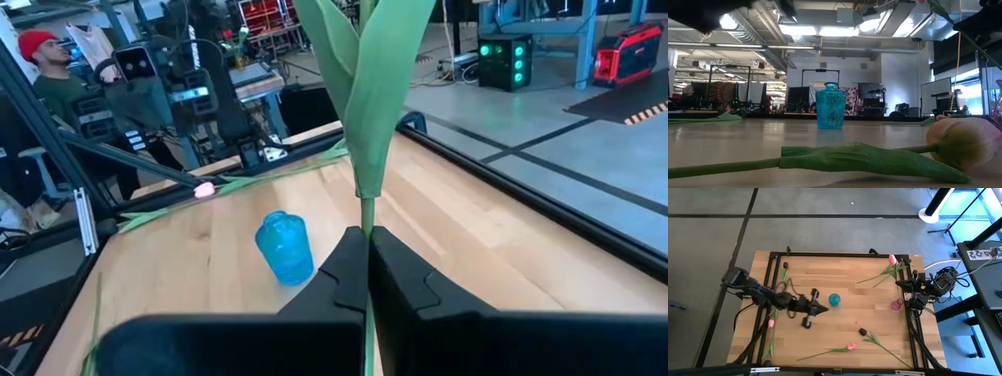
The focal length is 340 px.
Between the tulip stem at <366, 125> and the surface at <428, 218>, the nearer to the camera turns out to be the tulip stem at <366, 125>.
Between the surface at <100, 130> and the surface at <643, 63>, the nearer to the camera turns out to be the surface at <100, 130>.
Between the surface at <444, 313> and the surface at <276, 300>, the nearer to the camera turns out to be the surface at <444, 313>.
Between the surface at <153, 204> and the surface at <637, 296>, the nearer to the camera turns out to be the surface at <637, 296>.
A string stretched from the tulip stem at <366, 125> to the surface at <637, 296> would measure 0.40 metres.
